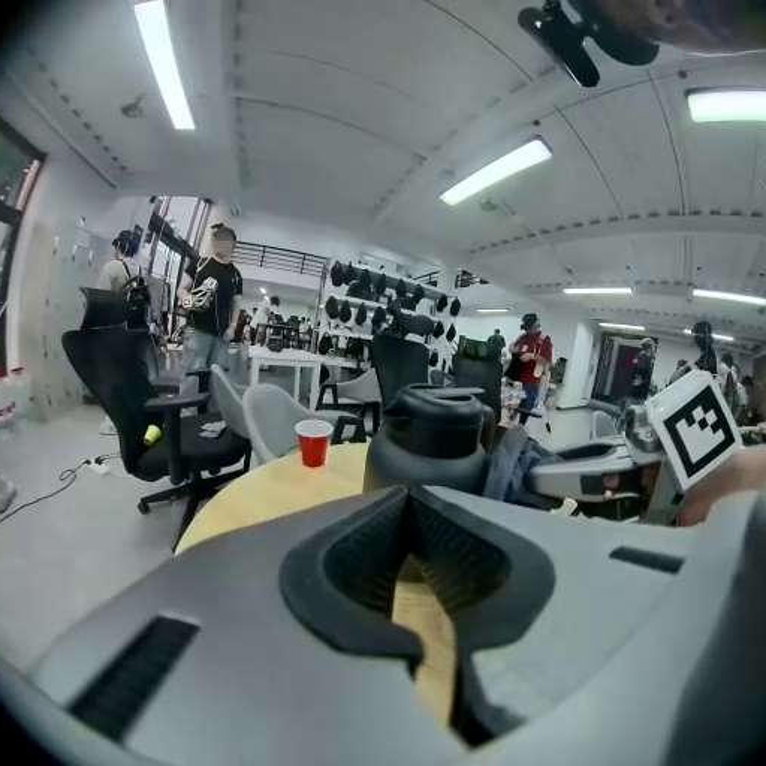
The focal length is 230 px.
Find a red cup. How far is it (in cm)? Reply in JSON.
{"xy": [317, 443], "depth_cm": 40.1}
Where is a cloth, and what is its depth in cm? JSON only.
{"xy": [518, 454], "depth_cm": 21.7}
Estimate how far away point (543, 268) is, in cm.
373.6
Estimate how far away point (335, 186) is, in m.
2.35
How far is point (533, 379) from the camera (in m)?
2.59
